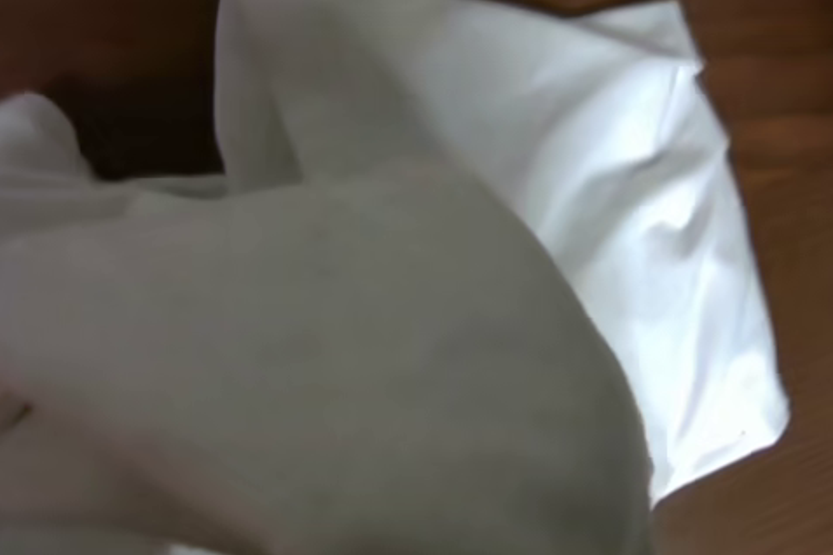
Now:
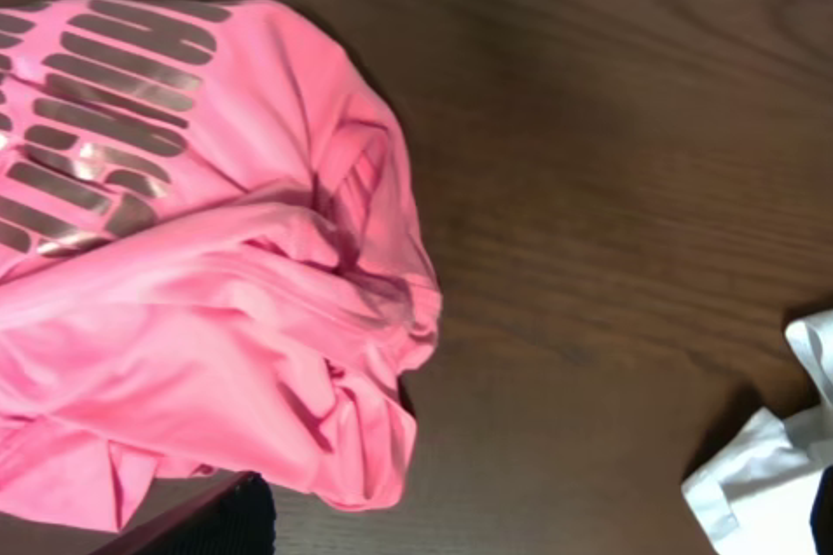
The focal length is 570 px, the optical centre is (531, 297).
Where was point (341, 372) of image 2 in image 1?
out of view
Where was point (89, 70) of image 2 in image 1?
out of view
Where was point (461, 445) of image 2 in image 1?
out of view
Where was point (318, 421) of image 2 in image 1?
out of view
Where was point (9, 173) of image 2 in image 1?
out of view
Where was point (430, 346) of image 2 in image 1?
out of view
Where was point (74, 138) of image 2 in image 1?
out of view
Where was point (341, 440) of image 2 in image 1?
out of view
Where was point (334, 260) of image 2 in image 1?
out of view
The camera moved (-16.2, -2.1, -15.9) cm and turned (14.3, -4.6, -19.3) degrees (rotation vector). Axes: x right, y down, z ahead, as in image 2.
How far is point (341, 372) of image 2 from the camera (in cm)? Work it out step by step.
In image 1: out of view, so can't triangulate
Depth by eye ≈ 27.1 cm
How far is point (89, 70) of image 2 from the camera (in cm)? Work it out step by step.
In image 1: out of view, so can't triangulate
Depth by eye ≈ 24.8 cm
